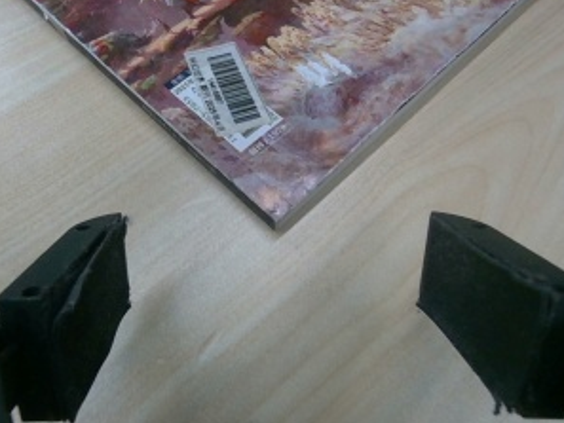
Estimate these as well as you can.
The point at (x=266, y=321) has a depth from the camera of 0.115 m.
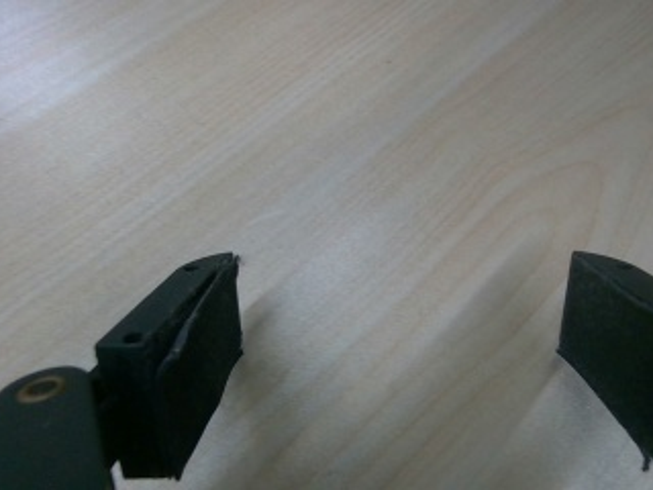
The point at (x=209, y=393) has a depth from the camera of 0.079 m.
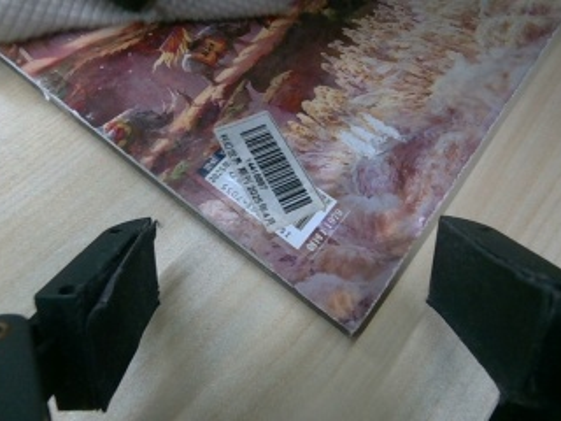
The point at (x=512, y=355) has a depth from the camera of 0.068 m.
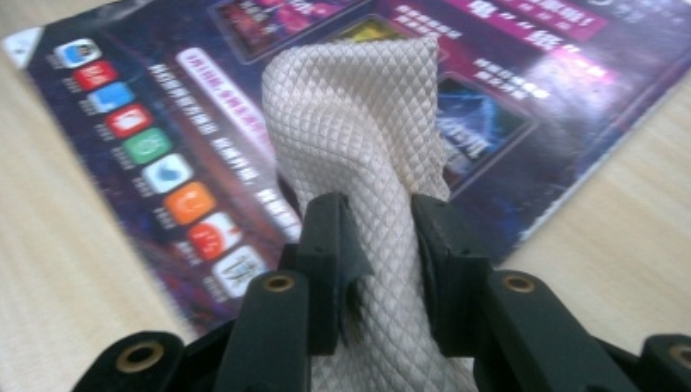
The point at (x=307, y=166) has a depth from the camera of 0.097 m.
